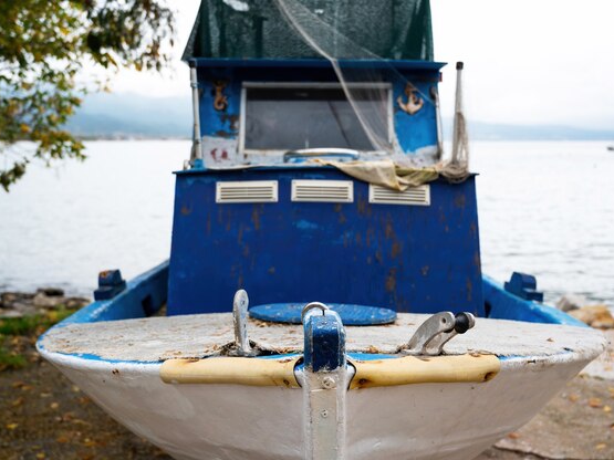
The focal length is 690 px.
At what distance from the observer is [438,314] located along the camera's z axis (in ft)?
8.97

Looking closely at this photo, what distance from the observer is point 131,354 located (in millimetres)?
3032

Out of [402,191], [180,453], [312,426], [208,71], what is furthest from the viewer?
[208,71]

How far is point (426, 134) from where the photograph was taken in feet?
19.2

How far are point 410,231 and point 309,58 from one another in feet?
6.51

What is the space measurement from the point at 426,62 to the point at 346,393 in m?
3.68

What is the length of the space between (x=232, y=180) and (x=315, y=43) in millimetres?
1607

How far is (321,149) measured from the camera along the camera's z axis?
17.7ft

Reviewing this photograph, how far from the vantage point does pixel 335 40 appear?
565cm

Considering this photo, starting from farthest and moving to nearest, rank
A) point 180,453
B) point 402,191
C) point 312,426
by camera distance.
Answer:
point 402,191
point 180,453
point 312,426

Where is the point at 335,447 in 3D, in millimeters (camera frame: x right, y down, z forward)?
(107, 804, 2558)

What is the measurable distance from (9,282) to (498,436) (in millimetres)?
18007

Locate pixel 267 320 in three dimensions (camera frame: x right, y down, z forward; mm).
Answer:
(-211, 477, 3661)

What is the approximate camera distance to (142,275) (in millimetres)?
6423

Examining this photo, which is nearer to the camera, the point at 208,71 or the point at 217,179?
the point at 217,179

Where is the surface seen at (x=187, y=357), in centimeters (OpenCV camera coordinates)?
(-48, 52, 279)

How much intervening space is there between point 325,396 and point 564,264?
20.3 metres

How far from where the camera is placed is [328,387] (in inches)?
96.7

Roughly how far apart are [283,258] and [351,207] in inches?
22.8

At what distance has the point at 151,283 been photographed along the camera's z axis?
643cm

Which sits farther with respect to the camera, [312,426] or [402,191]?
[402,191]

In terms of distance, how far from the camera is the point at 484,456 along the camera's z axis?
201 inches

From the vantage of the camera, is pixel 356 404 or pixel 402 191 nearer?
pixel 356 404
